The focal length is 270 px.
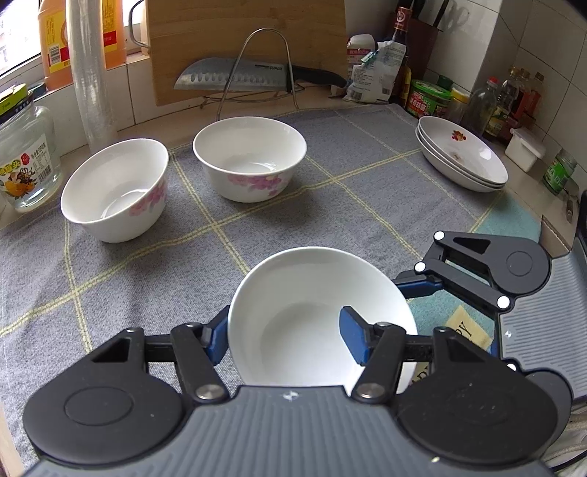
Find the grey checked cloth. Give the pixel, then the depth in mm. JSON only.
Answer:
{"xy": [330, 205], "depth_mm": 283}

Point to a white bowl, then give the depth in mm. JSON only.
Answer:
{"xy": [312, 305], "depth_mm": 173}

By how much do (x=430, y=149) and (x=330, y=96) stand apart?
26.5 cm

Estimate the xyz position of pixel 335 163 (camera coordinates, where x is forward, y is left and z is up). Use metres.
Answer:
(0.337, -0.059, 0.107)

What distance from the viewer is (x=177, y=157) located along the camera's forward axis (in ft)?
0.999

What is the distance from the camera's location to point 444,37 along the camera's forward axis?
0.455 meters

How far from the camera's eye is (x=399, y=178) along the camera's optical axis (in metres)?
0.337

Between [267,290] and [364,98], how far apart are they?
511 mm

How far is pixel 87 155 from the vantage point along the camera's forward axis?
0.977ft

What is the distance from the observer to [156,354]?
85 millimetres

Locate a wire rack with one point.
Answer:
(235, 76)

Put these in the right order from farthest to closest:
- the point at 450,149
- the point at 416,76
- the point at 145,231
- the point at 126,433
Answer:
the point at 416,76, the point at 450,149, the point at 145,231, the point at 126,433

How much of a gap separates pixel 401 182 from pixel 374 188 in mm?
52

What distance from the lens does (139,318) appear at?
0.176 meters

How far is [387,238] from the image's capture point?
0.865 feet

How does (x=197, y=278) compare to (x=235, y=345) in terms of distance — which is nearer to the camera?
(x=235, y=345)

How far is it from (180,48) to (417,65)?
21.96 inches

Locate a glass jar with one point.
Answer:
(26, 161)

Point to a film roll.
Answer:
[88, 73]

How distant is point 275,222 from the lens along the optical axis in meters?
0.257

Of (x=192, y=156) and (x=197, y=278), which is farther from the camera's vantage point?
(x=192, y=156)

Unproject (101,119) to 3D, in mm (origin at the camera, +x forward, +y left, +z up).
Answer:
(264, 247, 165)
